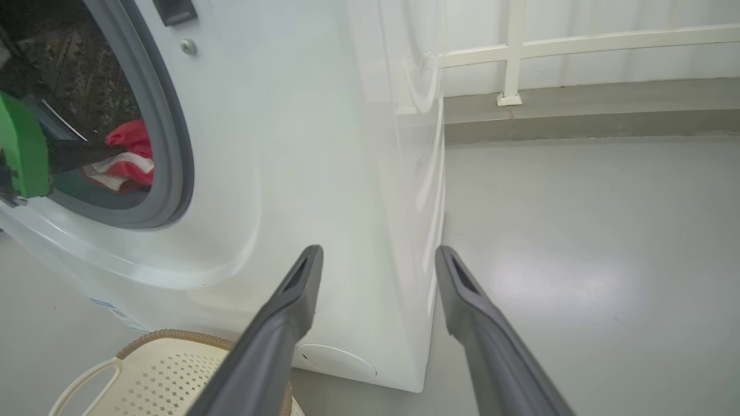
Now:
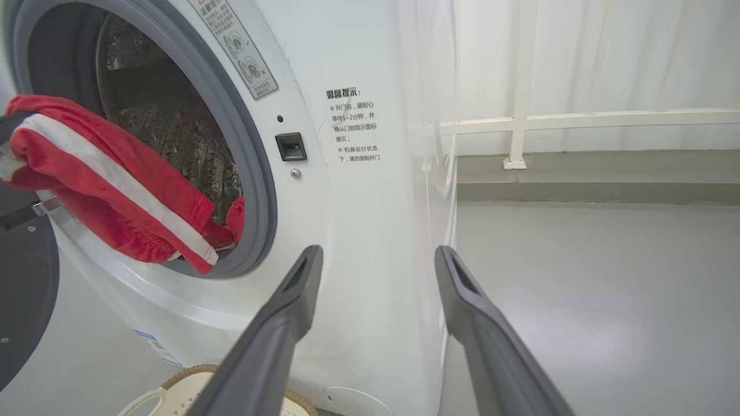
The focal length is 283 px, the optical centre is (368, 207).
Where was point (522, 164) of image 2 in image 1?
[518, 99]
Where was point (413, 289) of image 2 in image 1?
[376, 213]
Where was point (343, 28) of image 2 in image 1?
out of view
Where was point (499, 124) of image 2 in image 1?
[492, 53]
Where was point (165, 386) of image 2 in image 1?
[120, 355]
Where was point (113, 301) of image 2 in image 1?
[57, 267]
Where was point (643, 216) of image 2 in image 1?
[647, 149]
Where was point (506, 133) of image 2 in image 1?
[500, 64]
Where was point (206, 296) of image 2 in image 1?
[146, 252]
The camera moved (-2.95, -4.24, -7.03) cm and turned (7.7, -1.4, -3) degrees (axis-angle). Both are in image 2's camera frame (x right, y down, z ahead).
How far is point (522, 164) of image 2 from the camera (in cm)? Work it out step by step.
Same point in image 1: (518, 99)
Lens distortion: small
Corrected for the turn = (518, 99) rotated by (-7.7, 1.4, 3) degrees = (525, 147)
Shift in y = 147 - 164 = -17 px
Pixels from centre = 147 - 207 = -60 px
Depth = (focal length * move down - pixels from centre * move ahead) / shift = (283 * (-4.24) - (-60) * (-7.03)) / (-17) = (-1199.92 - 421.8) / (-17) = -1621.72 / (-17) = 95.4 cm
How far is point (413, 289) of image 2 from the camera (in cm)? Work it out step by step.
Same point in image 1: (376, 213)
Lens distortion: small
Corrected for the turn = (376, 213) rotated by (-7.7, 1.4, 3) degrees = (382, 252)
Shift in y = 252 - 289 = -37 px
Pixels from centre = 252 - 207 = 45 px
Depth = (focal length * move down - pixels from centre * move ahead) / shift = (283 * (-4.24) - 45 * (-7.03)) / (-37) = (-1199.92 - (-316.35)) / (-37) = -883.57 / (-37) = 23.9 cm
